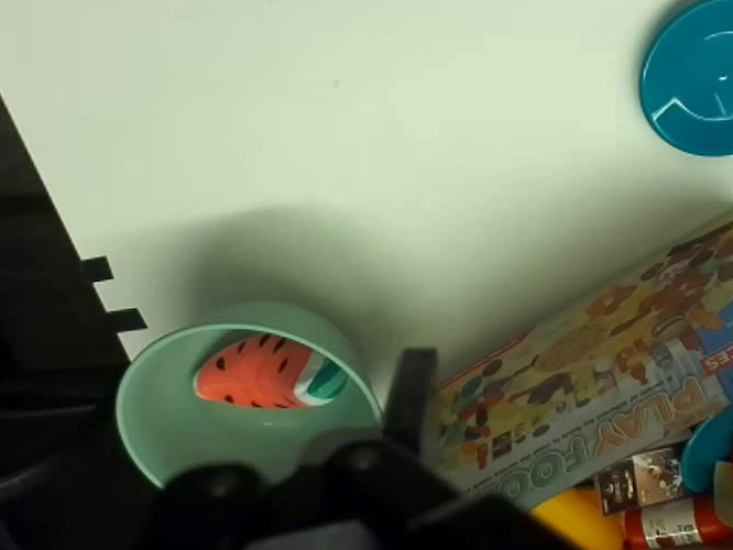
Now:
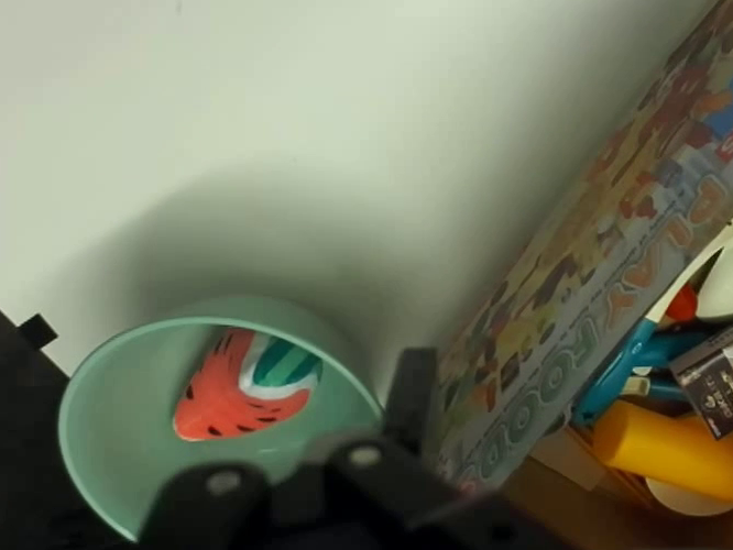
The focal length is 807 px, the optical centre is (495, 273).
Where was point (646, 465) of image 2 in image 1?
[550, 521]
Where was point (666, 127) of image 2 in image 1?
[663, 312]
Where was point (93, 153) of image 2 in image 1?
[214, 159]
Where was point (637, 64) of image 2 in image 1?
[648, 241]
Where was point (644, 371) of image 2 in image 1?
hidden
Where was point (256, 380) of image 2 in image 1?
[310, 391]
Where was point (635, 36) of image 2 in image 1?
[654, 223]
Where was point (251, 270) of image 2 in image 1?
[299, 282]
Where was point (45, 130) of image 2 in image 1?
[183, 130]
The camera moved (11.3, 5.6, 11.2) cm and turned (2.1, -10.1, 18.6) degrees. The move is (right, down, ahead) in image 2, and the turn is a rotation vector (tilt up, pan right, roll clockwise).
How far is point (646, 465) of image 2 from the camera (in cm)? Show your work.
Same point in image 1: (550, 521)
Lens distortion: small
Without the rotation = (550, 521) rotated by (-2.1, 10.1, -18.6) degrees = (781, 507)
Shift in x = 781 - 646 = 135 px
Pixels from centre = 781 - 495 = 286 px
Depth = (focal length × move right - pixels from centre × move ahead) / shift = (807 × 11.3 - 286 × 11.2) / 135 = (9119.1 - 3203.2) / 135 = 5915.9 / 135 = 43.8 cm
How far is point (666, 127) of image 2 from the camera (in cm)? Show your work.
Same point in image 1: (663, 312)
Lens distortion: small
Without the rotation = (663, 312) rotated by (-2.1, 10.1, -18.6) degrees = (825, 262)
Shift in x = 825 - 666 = 159 px
Pixels from centre = 825 - 495 = 330 px
Depth = (focal length × move right - pixels from centre × move ahead) / shift = (807 × 11.3 - 330 × 11.2) / 159 = (9119.1 - 3696) / 159 = 5423.1 / 159 = 34.1 cm
